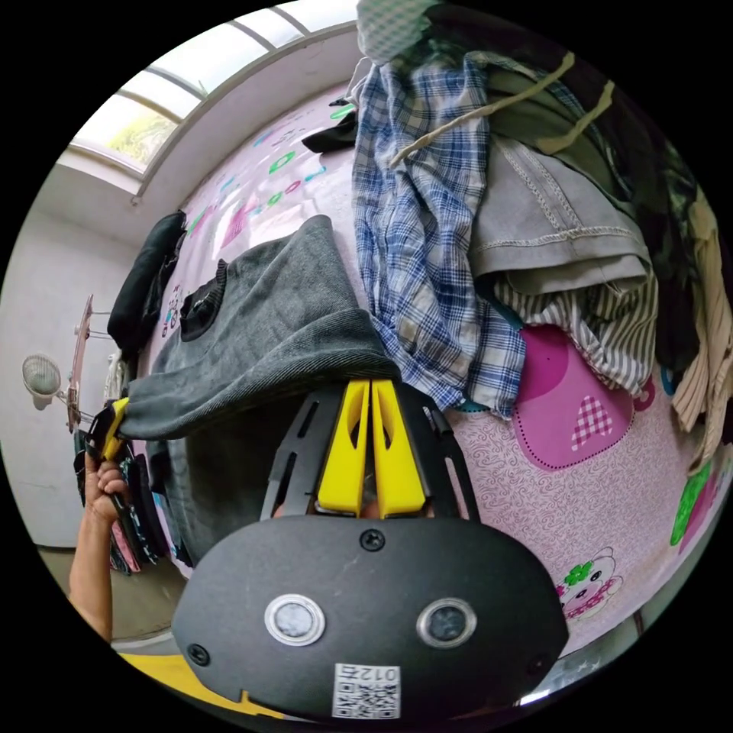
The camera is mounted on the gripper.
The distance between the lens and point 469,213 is 133 mm.
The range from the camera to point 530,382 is 156 mm.
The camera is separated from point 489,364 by 161 mm.
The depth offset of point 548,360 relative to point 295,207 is -160 mm.
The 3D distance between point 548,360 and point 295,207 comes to 445 mm.
